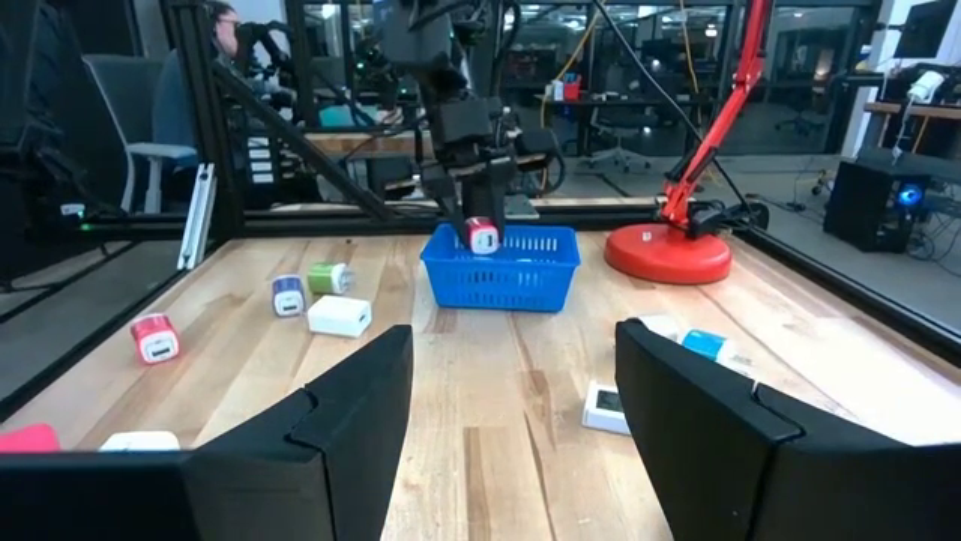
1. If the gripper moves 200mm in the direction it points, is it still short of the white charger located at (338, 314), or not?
Yes
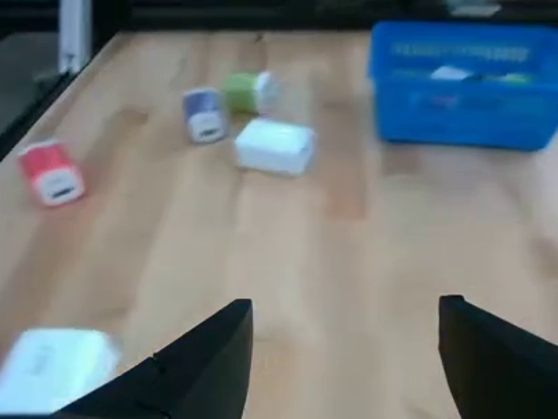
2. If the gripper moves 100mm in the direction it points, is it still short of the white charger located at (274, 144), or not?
Yes
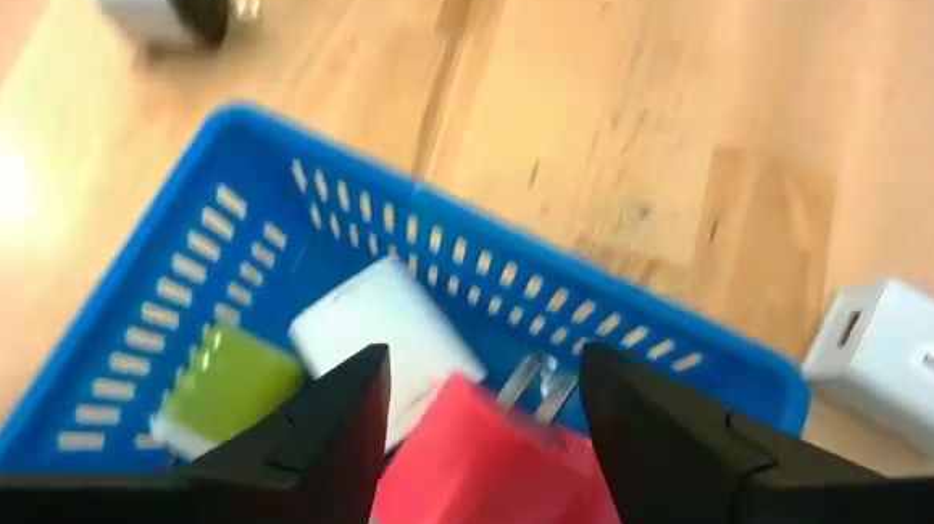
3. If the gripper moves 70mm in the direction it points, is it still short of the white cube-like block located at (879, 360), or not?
No
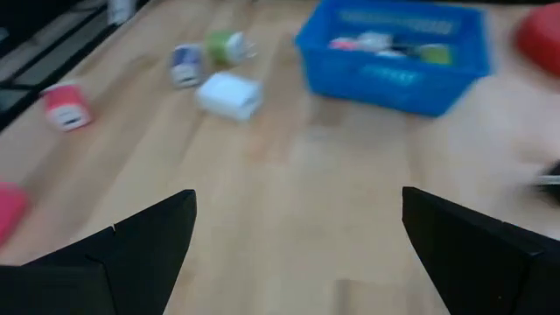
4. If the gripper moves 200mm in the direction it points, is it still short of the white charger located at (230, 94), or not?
No
